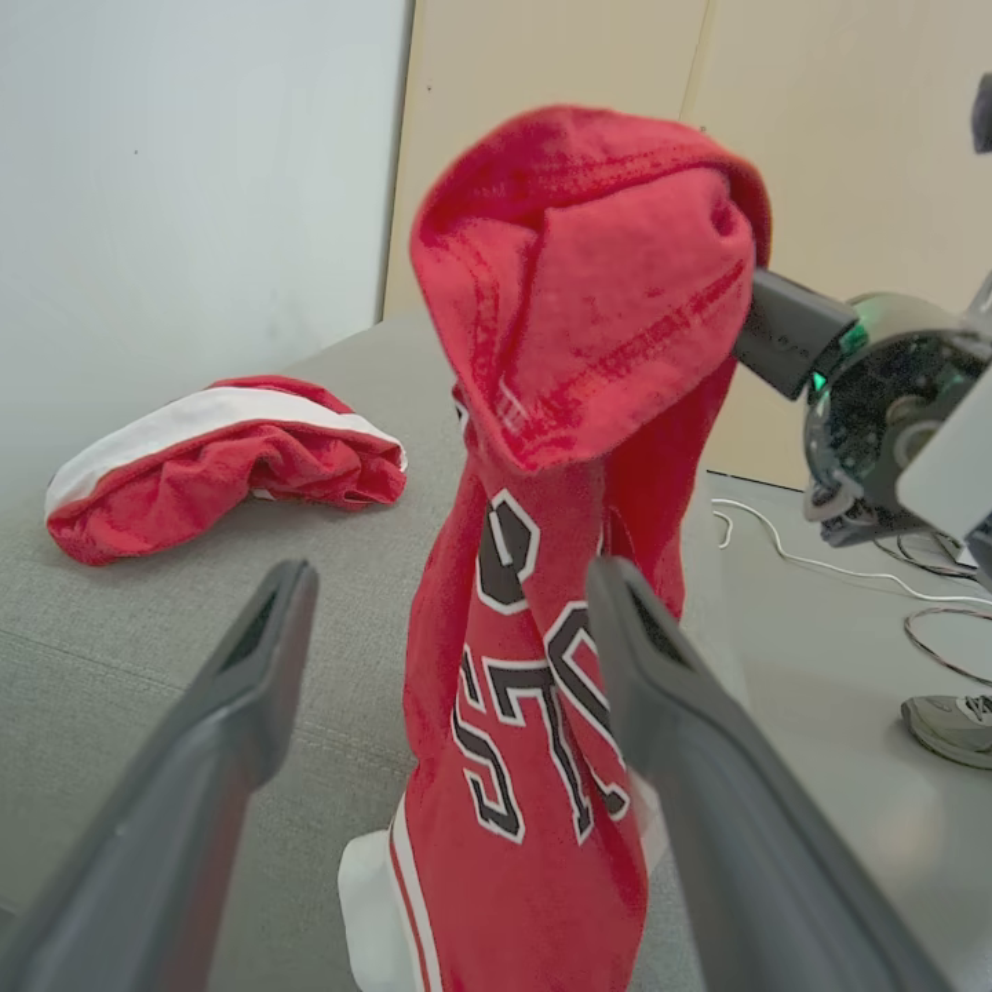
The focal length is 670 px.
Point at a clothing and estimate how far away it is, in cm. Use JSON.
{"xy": [259, 438], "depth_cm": 39.9}
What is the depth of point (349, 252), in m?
1.418
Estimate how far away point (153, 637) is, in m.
0.376
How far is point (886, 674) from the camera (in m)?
1.033
